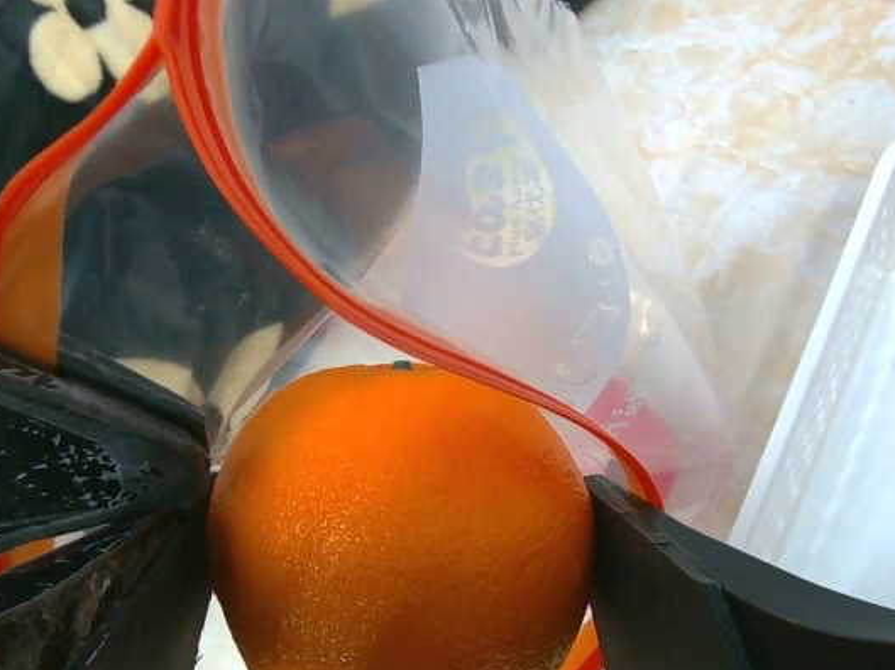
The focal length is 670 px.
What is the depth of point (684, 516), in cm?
30.7
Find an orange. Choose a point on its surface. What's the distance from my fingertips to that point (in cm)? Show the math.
Where the fingertips would meet: pixel (404, 486), depth ≈ 14.9 cm
Orange: pixel (400, 533), depth ≈ 10.2 cm
Ahead = object depth - fingertip depth = 10.2 - 14.9 = -4.7 cm
Right of the fingertips ≈ 0.0 cm
Down from the fingertips ≈ 0.1 cm
Straight-line distance = √(ahead² + right² + down²) = √((-4.7)² + 0.0² + 0.1²) = 4.7 cm
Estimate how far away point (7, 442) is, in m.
0.093
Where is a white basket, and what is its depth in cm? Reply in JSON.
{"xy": [851, 508], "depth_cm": 27.5}
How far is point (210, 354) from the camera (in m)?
0.437
